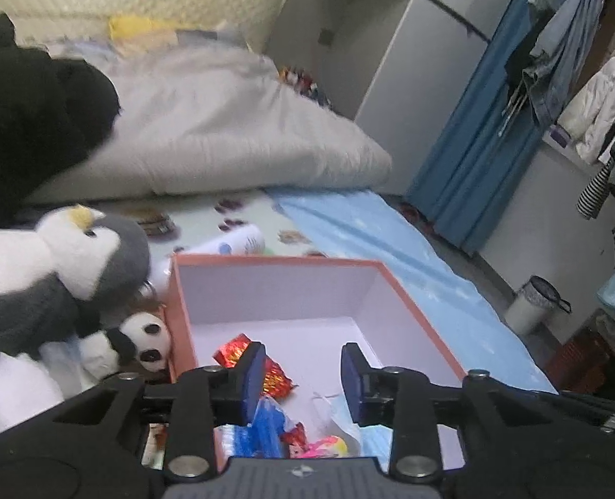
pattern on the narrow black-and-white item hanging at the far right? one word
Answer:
Striped
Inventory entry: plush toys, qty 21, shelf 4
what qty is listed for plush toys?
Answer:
The listed quantity is 21.
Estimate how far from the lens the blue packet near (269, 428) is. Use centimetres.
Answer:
Approximately 35.5 centimetres
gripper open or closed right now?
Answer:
Open
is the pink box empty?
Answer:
No, there are items in it.
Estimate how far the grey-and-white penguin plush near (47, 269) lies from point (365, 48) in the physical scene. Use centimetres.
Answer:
Approximately 193.6 centimetres
